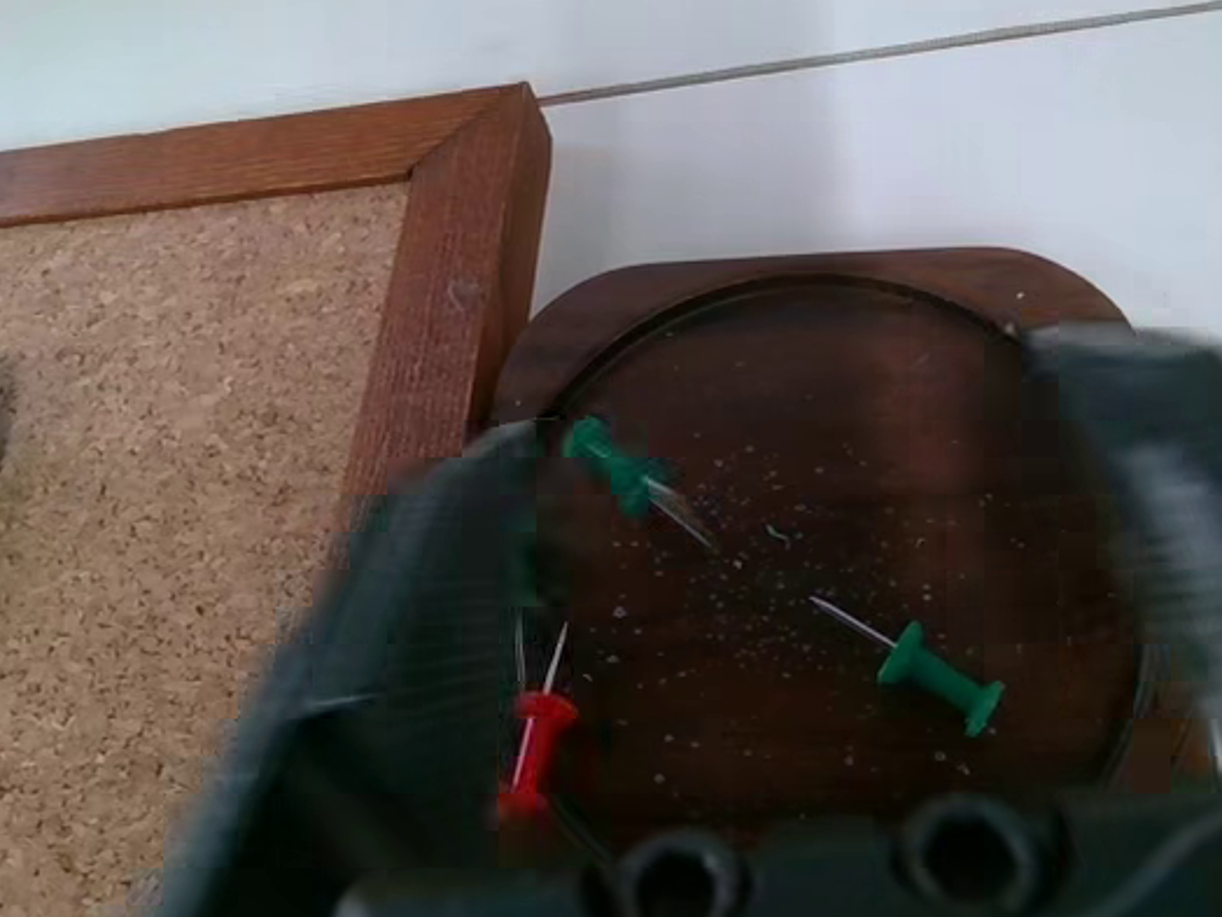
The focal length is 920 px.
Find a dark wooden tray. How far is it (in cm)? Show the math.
Position in the image: (838, 404)
Endpoints: (799, 257), (874, 812)
Size in pixels = √((874 - 799)² + (812 - 257)²) = 560 px
True size ≈ 7.8 cm
Depth = focal length · true size / size in pixels = 920 · 7.8 / 560 = 12.8 cm
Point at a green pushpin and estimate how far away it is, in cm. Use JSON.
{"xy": [635, 477], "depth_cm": 12.9}
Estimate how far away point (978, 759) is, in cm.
10.7
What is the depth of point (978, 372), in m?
0.130
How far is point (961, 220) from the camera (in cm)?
15.3
